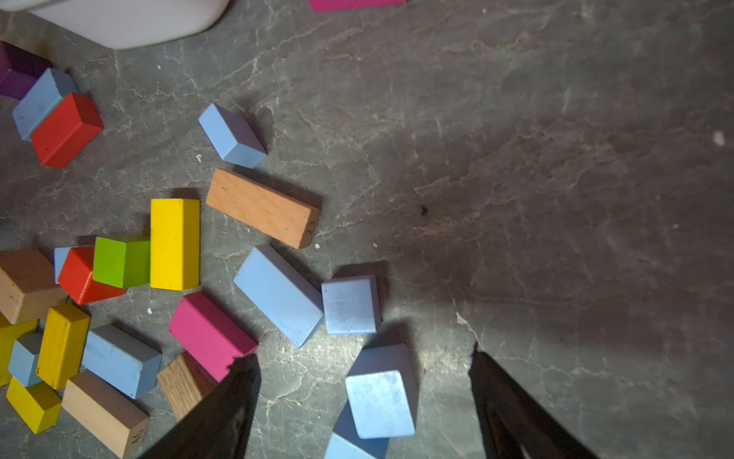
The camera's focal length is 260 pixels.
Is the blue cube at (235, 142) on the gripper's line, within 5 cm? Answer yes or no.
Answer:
no
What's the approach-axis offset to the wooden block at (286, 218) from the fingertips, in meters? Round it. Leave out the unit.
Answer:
0.08
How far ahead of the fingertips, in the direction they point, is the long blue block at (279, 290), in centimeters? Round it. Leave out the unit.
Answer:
6
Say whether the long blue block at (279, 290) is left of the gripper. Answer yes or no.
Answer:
yes
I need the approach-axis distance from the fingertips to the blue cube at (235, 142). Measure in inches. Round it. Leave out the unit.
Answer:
4
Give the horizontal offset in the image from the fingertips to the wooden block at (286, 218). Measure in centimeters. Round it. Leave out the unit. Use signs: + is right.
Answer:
-5
